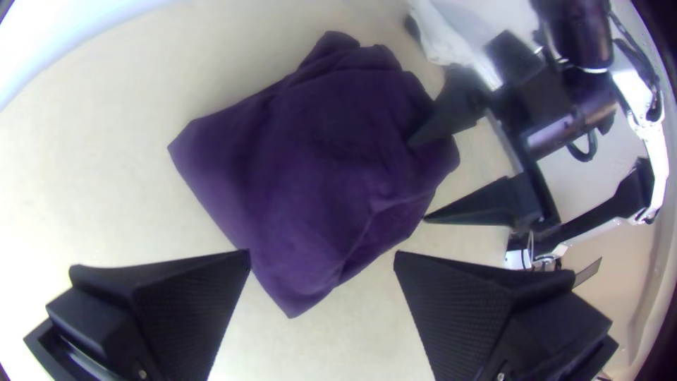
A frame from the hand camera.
Do you think the surface at x=248, y=265 or the surface at x=117, y=250 is closer to the camera? Answer in a sentence.
Answer: The nearer one is the surface at x=248, y=265.
Along the viewing direction, how far away is the surface at x=243, y=348? Tell me briefly.
Answer: Roughly 16.4 cm from the viewpoint.
Is the surface at x=141, y=172 nearer to the camera than the surface at x=505, y=199, or the other way round? Answer in a sentence.
Answer: The surface at x=505, y=199 is nearer the lens.
Depth of the surface at x=248, y=49 from the viewer? Answer in a sentence.
Answer: It's roughly 22.6 cm from the lens.
Find the distance between the surface at x=279, y=355 and the camera. Tell me briefly.
Answer: 17.6 cm.
What is the direct line distance between the surface at x=505, y=199 and the surface at x=248, y=49? Answer in a sentence.
Answer: My estimate is 28.1 cm.
In three-dimensional space, how far apart are the surface at x=279, y=355 and the surface at x=117, y=250? Tell me briefly.
Answer: About 16.0 cm.
